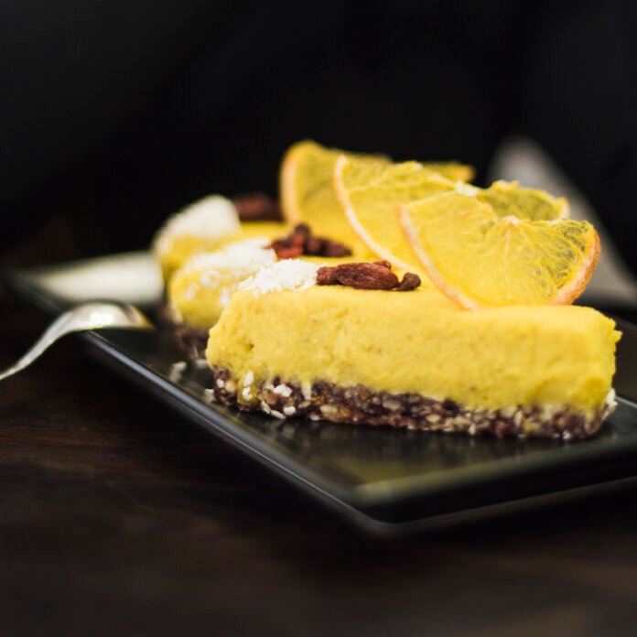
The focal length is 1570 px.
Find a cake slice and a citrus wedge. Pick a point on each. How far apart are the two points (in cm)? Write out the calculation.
Cake slice: at (411, 359), depth ≈ 40.1 cm
Citrus wedge: at (415, 187), depth ≈ 46.8 cm
Gap across the image ≈ 5.0 cm
Depth gap = 46.8 − 40.1 = 6.7 cm
Total distance = √(gap across the image² + depth gap²) = √(5.0² + 6.7²) = 8.4 cm
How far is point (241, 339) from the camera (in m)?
0.417
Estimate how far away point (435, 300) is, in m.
0.405
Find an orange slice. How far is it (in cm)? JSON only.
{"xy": [499, 252], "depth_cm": 40.6}
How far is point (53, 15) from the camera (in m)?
0.590
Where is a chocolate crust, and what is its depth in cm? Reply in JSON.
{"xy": [401, 410], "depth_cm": 40.3}
